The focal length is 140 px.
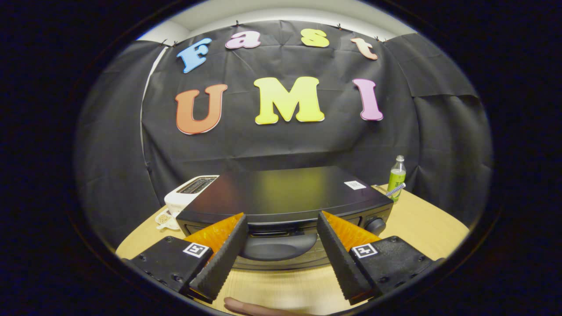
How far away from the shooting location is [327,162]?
0.655 m

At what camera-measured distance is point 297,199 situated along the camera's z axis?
18.6 centimetres

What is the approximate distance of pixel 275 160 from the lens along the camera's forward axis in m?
0.639

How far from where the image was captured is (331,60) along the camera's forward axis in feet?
2.011

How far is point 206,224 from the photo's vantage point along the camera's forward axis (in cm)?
13.2

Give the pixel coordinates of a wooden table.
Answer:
(421, 223)

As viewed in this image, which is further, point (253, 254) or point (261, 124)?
point (261, 124)

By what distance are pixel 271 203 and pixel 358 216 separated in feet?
0.369

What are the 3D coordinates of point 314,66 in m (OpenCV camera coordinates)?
(0.169, -0.642, 0.626)

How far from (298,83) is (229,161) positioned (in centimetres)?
57.0

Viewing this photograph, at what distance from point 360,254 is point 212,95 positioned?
83.8 cm

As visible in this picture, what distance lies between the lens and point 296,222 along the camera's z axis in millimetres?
138

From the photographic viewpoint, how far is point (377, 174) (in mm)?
676

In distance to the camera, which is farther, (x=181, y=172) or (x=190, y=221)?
(x=181, y=172)

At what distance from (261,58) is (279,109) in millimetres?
420

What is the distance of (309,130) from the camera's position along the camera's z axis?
0.641 meters

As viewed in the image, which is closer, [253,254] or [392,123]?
[253,254]

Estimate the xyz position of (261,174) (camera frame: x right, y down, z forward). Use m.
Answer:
(-0.050, 0.027, 0.302)
